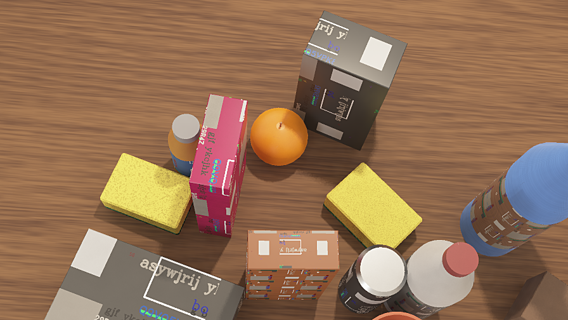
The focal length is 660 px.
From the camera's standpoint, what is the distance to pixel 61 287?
0.71 metres

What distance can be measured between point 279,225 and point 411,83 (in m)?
0.27

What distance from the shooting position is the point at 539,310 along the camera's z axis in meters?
0.74

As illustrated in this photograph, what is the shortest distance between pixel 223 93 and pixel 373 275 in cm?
33.7

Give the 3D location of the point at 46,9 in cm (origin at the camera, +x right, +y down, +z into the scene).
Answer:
(-32.2, -20.3, 89.8)

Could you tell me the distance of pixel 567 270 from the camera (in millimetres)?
817

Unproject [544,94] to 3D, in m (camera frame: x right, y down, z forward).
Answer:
(0.355, -0.089, 0.902)

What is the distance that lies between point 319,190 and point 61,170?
32.1cm

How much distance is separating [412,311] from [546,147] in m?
0.22

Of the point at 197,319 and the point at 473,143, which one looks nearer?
the point at 197,319

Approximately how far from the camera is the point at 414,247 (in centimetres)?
81.4

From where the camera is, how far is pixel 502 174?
2.343 ft

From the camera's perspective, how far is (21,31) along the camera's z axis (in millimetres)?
884

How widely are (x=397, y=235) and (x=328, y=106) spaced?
171mm

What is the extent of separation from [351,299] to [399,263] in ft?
0.29

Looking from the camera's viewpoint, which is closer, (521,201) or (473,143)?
(521,201)

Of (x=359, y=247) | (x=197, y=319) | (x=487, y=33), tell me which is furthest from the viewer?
(x=487, y=33)

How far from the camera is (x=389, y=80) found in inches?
27.25

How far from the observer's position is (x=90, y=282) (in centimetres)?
71.7

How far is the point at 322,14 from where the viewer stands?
0.72 meters

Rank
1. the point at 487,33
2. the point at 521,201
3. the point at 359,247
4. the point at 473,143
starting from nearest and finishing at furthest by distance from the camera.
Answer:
the point at 521,201 → the point at 359,247 → the point at 473,143 → the point at 487,33

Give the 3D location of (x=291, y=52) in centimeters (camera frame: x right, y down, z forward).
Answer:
(1.0, -14.6, 90.0)
